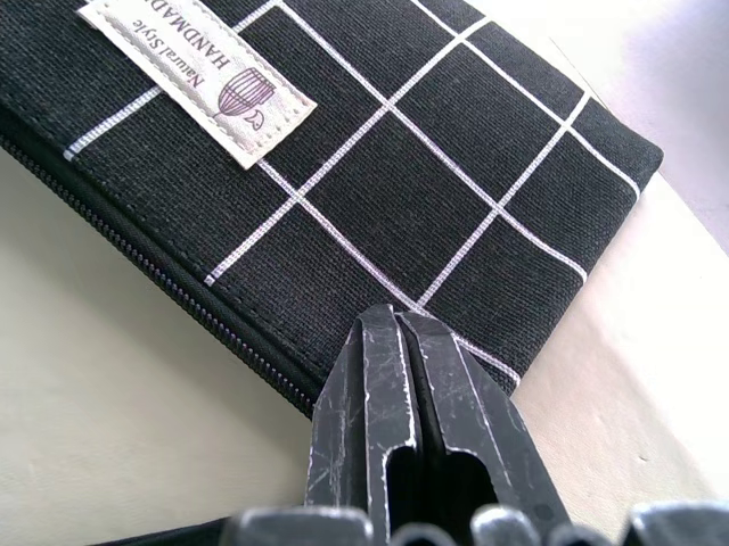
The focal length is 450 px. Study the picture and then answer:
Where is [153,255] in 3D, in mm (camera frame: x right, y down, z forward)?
(-43, -4, 93)

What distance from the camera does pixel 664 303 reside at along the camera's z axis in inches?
5.46

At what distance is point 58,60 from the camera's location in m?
0.100

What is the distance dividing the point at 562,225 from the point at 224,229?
0.291 ft

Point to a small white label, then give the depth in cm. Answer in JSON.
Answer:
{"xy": [199, 83], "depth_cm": 10.7}

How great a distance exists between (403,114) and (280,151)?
1.43 inches

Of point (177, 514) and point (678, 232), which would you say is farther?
point (678, 232)

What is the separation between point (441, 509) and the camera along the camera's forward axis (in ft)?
0.198

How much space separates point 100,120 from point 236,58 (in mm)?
36

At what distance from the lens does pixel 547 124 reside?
134 mm

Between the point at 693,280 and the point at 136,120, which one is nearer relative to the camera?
the point at 136,120

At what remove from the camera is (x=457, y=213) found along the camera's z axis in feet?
0.381

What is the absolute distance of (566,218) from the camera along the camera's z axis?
124 millimetres

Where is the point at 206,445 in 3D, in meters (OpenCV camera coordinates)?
(-0.033, 0.038, 0.098)

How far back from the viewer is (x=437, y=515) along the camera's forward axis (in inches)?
2.39

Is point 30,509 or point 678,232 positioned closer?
point 30,509

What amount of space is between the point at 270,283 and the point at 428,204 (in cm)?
4.6

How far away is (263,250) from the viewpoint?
9.9 centimetres
